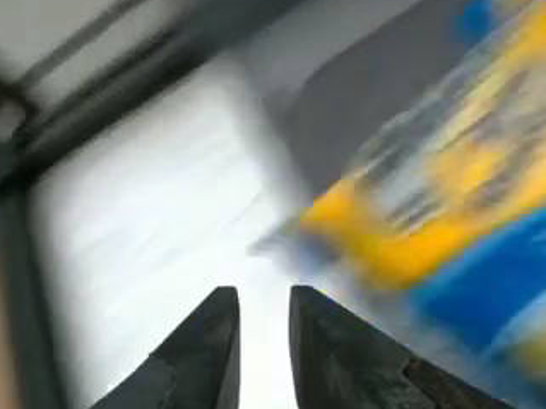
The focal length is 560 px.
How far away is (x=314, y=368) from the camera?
0.293ft

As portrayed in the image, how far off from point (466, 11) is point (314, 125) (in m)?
0.071

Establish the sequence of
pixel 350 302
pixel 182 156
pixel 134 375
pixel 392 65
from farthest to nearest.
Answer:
pixel 182 156
pixel 392 65
pixel 350 302
pixel 134 375

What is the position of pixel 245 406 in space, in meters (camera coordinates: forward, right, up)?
(0.199, -0.010, -0.073)

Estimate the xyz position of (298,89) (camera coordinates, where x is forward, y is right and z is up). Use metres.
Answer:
(0.237, 0.010, 0.048)

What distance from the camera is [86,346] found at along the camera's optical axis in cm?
23.3

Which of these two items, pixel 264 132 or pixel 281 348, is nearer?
pixel 281 348

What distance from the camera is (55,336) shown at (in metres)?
0.231

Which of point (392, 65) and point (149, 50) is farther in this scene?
point (149, 50)

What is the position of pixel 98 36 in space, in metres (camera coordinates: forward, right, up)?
(1.550, -0.498, 0.477)

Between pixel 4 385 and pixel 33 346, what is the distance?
0.095 ft

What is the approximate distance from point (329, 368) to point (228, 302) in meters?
0.022

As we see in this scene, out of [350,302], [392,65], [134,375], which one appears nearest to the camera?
[134,375]

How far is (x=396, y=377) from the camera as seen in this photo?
6.9cm

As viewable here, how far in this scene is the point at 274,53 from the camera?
0.808ft

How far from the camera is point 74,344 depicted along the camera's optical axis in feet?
0.773

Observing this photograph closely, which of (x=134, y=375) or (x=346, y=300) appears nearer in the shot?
(x=134, y=375)

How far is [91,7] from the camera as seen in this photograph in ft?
5.288

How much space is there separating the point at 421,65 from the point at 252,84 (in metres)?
0.071

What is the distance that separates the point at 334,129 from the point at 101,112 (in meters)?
0.114

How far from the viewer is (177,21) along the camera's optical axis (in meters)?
0.247

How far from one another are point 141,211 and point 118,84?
62mm

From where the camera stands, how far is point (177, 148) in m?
0.251
